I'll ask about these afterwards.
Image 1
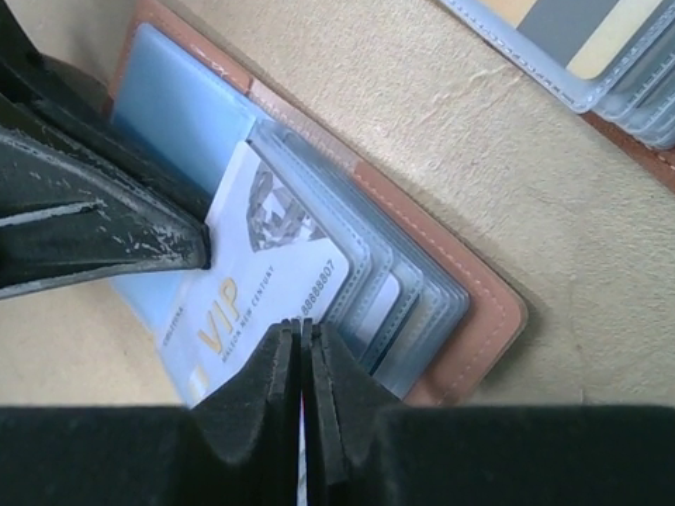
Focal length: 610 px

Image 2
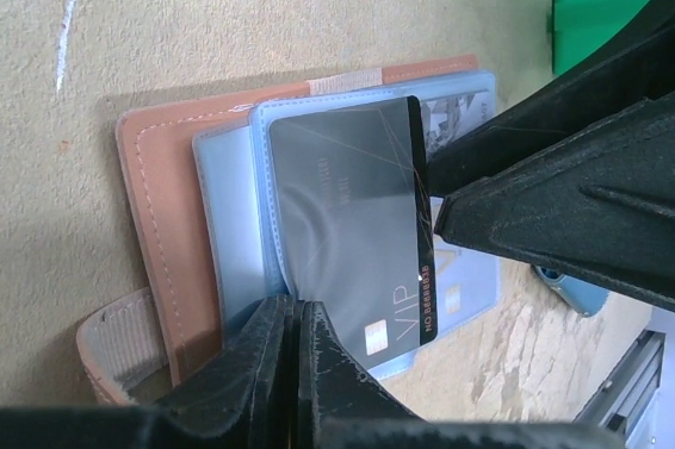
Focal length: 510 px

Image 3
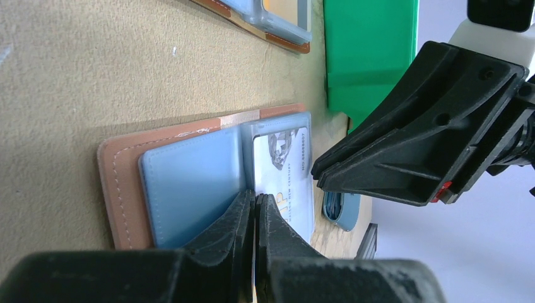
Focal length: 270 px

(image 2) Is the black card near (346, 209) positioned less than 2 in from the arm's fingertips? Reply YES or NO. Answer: YES
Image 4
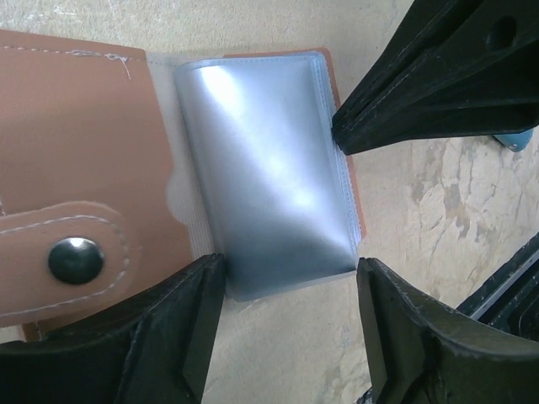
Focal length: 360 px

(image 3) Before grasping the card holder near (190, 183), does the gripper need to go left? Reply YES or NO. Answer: YES
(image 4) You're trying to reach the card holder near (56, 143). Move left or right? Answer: left
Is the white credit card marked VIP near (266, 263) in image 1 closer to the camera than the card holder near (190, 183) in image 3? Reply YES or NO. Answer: NO
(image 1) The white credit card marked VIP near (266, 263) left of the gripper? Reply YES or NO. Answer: YES
